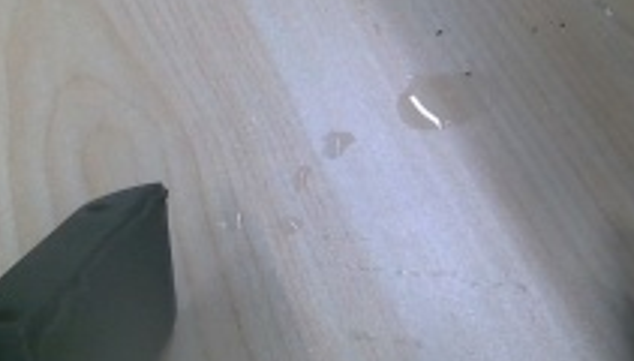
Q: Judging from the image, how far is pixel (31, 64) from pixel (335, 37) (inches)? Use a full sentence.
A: In the real scene, pixel (31, 64) and pixel (335, 37) are separated by 2.4 inches, point to point.
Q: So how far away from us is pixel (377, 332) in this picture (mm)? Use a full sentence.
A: Seen from the camera, pixel (377, 332) lies at a depth of 102 millimeters.
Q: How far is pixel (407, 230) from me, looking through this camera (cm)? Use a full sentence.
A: Measured from the camera, pixel (407, 230) is 11.0 centimeters away.
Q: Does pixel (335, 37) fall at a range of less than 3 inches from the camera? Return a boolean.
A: false
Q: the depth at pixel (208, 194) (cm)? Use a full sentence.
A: From the lens, pixel (208, 194) is about 11.6 centimeters away.
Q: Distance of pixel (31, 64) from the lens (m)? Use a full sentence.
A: From the viewpoint of this photo, pixel (31, 64) is 0.133 meters away.
